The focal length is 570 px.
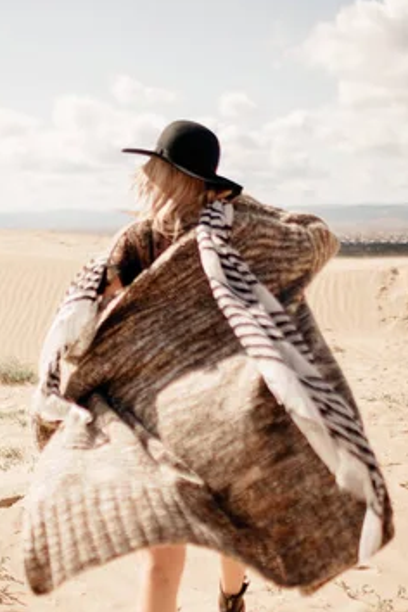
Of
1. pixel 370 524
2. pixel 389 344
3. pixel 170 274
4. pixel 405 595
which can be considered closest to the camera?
pixel 370 524

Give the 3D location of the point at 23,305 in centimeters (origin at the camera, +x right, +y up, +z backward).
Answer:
(-517, 2, -1601)

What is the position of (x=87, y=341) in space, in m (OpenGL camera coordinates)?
(-0.34, -0.10, -1.65)

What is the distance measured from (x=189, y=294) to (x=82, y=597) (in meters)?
1.86

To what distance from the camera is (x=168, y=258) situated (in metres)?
1.66

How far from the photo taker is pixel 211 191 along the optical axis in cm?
181

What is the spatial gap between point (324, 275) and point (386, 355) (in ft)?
26.7

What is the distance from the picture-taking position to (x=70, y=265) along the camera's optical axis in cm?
1871

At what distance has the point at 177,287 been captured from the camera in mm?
1674

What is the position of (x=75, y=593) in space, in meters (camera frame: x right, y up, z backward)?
(-0.65, -1.45, -2.68)

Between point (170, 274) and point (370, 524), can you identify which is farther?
point (170, 274)

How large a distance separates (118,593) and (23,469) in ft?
6.10

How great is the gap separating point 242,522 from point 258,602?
55.0 inches

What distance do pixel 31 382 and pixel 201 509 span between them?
7739 mm

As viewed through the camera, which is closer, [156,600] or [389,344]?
[156,600]

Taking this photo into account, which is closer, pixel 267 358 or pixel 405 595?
pixel 267 358

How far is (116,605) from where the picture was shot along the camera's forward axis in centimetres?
260

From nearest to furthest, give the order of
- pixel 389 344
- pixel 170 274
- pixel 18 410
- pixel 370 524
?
1. pixel 370 524
2. pixel 170 274
3. pixel 18 410
4. pixel 389 344

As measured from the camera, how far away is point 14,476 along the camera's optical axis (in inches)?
162

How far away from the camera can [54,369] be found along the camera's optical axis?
1.67m

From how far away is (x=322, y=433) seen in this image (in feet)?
4.54

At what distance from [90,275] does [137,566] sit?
6.62 feet

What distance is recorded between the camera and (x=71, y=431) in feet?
5.14
